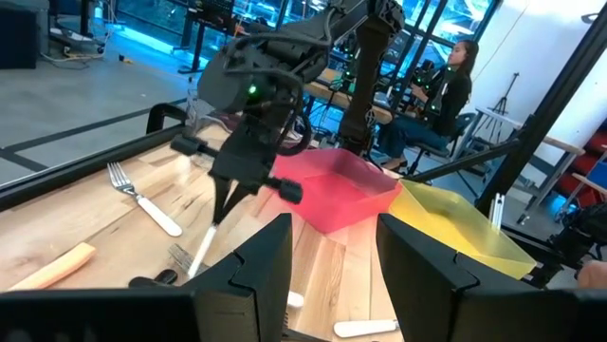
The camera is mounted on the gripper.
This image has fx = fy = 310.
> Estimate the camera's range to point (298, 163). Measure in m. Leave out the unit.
0.64
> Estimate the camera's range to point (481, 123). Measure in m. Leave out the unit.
4.19
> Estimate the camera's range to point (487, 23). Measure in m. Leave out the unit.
3.93
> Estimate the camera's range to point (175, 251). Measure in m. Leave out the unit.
0.38
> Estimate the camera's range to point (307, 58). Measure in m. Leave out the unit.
0.35
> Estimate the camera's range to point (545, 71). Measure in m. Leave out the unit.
3.90
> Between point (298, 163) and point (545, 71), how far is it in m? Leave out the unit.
4.67
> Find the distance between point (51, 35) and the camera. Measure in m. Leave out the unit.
3.07
